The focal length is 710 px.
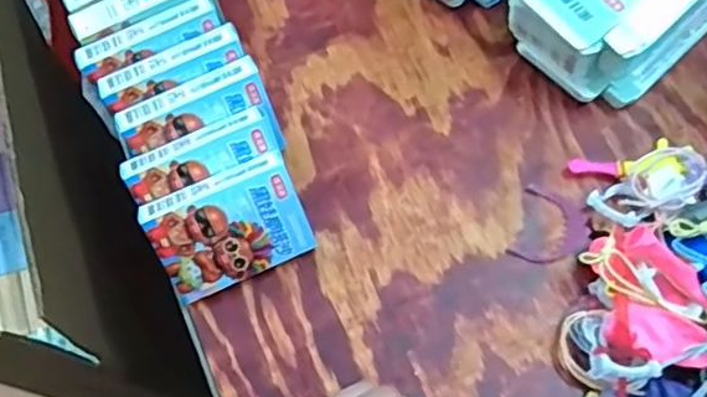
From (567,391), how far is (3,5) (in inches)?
19.91

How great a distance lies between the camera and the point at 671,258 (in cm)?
41.8

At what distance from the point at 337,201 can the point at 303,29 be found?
0.14 meters

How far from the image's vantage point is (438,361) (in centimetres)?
44.6

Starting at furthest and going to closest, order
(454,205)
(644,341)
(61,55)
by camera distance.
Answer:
(61,55)
(454,205)
(644,341)

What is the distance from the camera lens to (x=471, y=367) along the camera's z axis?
1.464 ft

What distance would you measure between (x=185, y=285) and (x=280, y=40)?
7.71 inches

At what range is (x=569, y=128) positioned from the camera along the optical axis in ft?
1.64

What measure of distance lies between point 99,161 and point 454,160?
1.102 feet

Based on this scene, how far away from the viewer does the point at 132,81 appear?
44.5 centimetres

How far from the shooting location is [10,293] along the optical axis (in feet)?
2.32

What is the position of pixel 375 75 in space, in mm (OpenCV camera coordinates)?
(15, -87, 509)

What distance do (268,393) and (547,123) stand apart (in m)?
0.26

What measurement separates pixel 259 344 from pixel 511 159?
21.0 centimetres

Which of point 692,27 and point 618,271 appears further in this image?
point 692,27

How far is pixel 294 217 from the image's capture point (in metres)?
0.44

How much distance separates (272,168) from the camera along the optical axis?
423mm

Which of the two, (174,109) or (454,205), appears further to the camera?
(454,205)

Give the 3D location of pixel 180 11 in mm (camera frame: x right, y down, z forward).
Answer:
(-111, -119, 455)

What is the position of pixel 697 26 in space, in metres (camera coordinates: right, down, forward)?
(0.238, -0.119, 0.510)

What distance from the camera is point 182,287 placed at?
438 mm

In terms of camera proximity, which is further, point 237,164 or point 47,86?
point 47,86

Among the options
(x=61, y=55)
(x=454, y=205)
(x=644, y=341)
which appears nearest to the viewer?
(x=644, y=341)
